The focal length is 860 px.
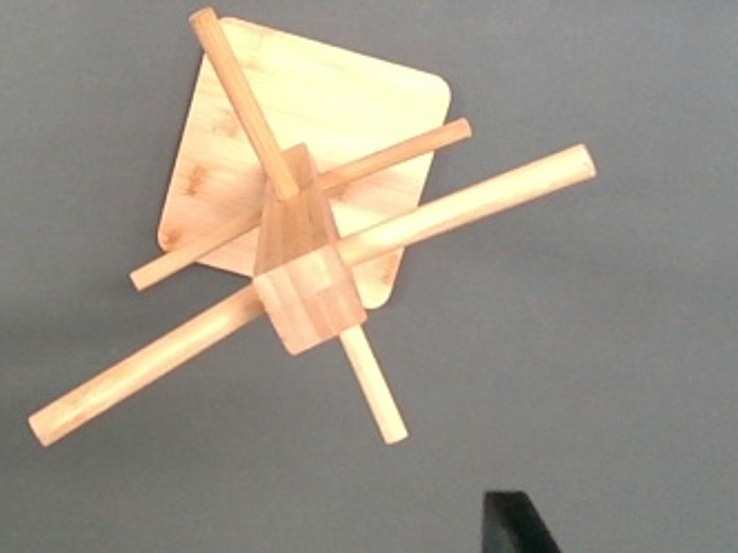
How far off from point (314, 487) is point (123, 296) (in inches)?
7.58

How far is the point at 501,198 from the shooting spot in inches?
10.19

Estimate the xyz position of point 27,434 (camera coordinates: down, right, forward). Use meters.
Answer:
(0.112, -0.242, 0.594)

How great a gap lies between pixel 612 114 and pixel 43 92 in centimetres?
37.9

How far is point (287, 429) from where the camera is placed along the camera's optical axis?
2.009 feet

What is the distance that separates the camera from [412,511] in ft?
2.083

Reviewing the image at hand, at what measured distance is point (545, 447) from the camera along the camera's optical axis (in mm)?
634

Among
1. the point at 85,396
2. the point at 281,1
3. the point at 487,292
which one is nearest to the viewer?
the point at 85,396

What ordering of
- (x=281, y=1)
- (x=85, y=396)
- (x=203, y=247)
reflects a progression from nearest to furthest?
(x=85, y=396), (x=203, y=247), (x=281, y=1)

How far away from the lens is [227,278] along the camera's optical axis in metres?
0.585

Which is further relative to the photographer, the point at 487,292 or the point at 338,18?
the point at 487,292

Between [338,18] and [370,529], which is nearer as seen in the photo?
[338,18]

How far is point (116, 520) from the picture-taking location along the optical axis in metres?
0.615

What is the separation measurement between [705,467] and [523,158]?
26.0cm

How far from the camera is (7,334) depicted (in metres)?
0.577

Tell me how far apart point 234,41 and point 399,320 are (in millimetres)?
220

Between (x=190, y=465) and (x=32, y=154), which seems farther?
(x=190, y=465)

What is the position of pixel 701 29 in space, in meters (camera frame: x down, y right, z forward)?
(-0.163, 0.217, 0.580)

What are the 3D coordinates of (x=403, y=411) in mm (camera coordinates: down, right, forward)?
(94, 23, 618)

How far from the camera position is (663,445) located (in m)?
0.642

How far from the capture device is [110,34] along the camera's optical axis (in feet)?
1.779

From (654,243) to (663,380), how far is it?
9.9 centimetres

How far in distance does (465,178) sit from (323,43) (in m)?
0.132
